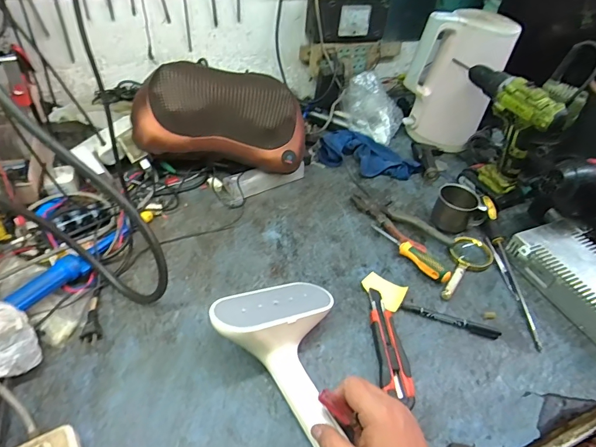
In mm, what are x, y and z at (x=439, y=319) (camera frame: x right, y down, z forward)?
(203, 138, 581)

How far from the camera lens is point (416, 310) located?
0.584 metres

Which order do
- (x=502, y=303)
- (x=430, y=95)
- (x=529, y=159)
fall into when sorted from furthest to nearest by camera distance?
(x=430, y=95)
(x=529, y=159)
(x=502, y=303)

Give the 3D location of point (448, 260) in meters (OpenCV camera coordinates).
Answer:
(0.249, 0.061, 0.671)

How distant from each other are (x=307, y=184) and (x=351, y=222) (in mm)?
130

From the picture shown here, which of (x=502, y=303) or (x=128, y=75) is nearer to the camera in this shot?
(x=502, y=303)

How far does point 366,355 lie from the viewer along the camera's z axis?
53.2 centimetres

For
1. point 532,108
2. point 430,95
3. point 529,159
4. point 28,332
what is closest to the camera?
point 28,332

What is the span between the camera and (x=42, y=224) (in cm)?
52.4

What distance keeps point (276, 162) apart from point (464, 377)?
0.442 m

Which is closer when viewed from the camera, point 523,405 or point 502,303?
point 523,405

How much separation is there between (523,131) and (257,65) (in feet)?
1.823

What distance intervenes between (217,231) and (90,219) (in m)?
0.195

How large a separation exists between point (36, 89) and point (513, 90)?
0.827 m

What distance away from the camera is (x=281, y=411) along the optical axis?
471 mm

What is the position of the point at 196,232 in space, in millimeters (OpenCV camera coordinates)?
(-166, 15, 667)

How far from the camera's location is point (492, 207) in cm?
72.4

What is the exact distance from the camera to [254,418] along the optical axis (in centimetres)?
46.5

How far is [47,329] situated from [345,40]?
77.0cm

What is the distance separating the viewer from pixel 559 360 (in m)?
0.553

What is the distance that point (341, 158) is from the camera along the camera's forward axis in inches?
32.56

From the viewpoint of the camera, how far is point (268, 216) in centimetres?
71.2

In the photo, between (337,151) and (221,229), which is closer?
(221,229)
